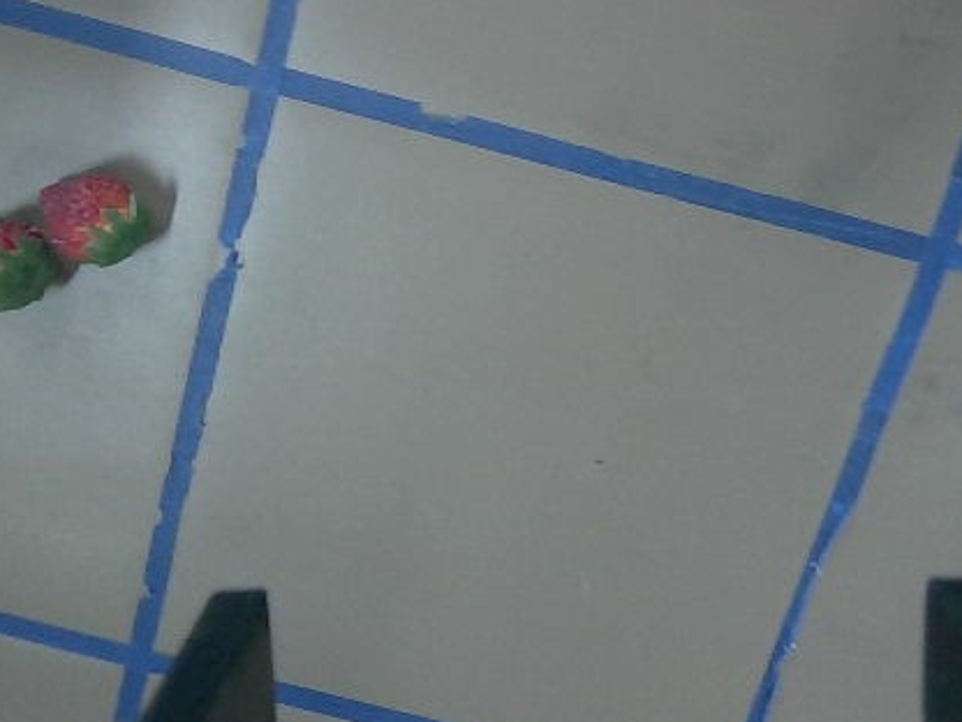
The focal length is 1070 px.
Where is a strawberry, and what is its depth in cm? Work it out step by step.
Location: (93, 214)
Opposite edges: (49, 237), (137, 202)
Size in pixels = sqrt((137 - 49)**2 + (237 - 202)**2) = 95 px
Real size ~ 3.0 cm
Distance = focal length * real size / size in pixels = 1070 * 3.0 / 95 = 33.8 cm
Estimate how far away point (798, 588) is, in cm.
40.8
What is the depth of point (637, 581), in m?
0.410
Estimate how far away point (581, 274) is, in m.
0.384
